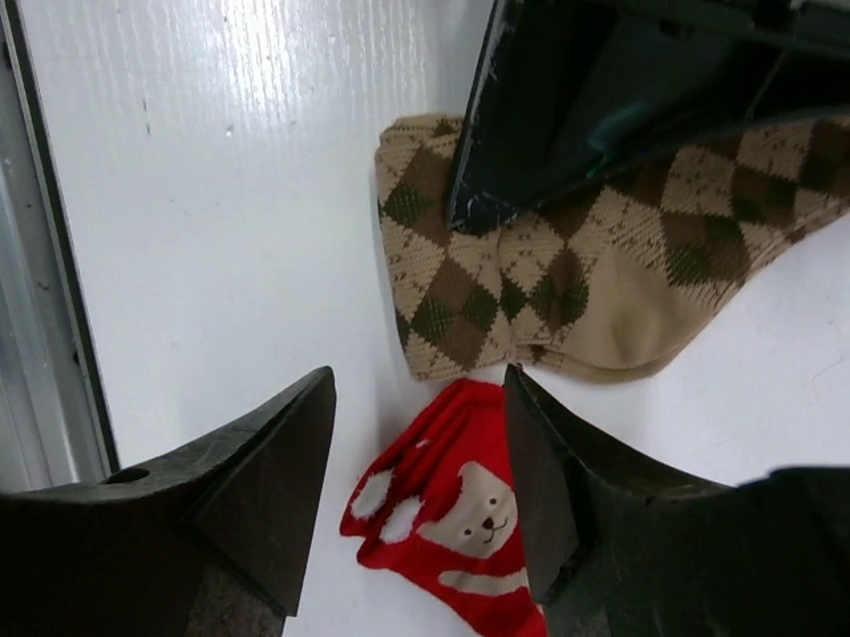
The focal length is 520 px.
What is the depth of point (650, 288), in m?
0.181
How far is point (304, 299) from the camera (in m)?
0.194
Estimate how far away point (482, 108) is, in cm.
13.6
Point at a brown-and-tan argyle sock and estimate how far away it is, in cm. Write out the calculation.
Pixel: (594, 288)
Edge pixels: (385, 247), (784, 250)
Size in pixels = √((784 − 385)² + (250 − 247)²) = 399 px
Physical size ≈ 13.8 cm
Distance from the camera = focal length × physical size ÷ size in pixels = 520 × 13.8 ÷ 399 = 18.0 cm
